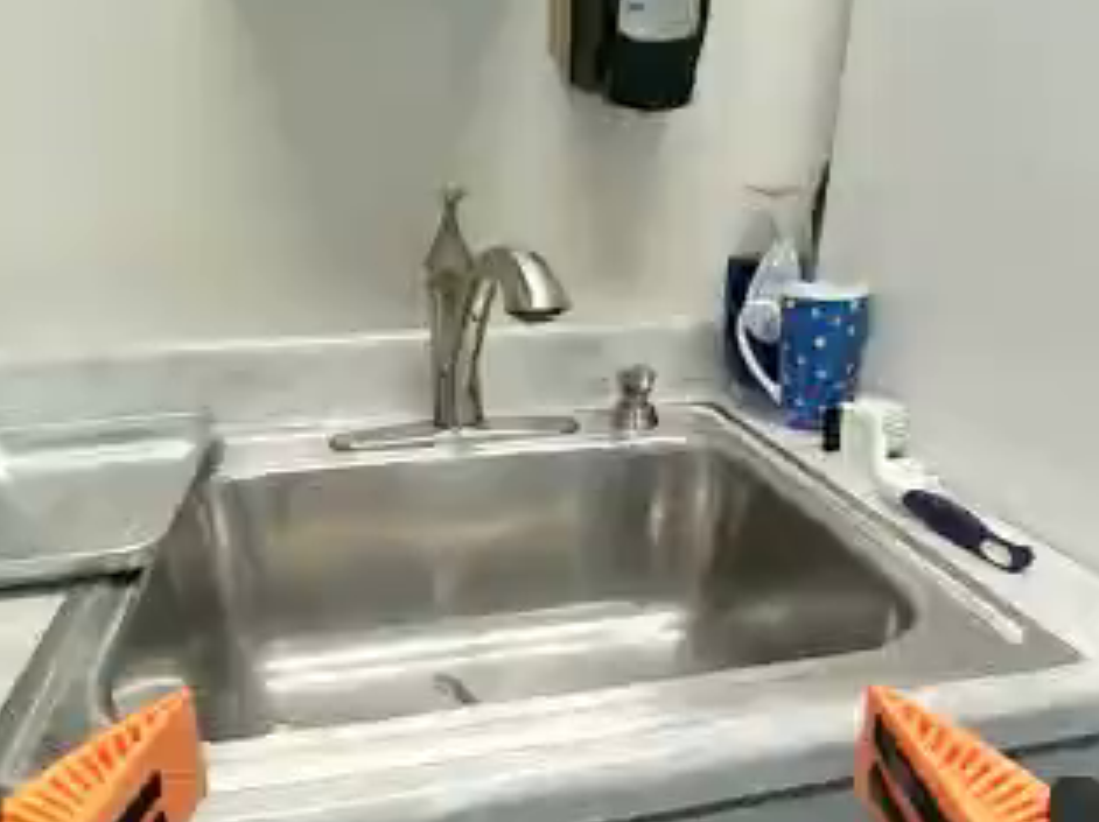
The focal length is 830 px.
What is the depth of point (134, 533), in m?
0.66
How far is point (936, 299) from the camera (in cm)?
74.6
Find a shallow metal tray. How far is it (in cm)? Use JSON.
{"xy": [26, 505], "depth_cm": 71.8}
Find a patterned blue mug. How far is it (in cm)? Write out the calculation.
Position in the image: (820, 316)
Endpoints: (781, 310), (856, 385)
Size in the image = sqrt((856 - 781)^2 + (385 - 310)^2) = 106 px
True size: about 10.7 cm
Distance = focal length * true size / size in the image = 830 * 10.7 / 106 = 83.8 cm
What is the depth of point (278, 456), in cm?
83.3
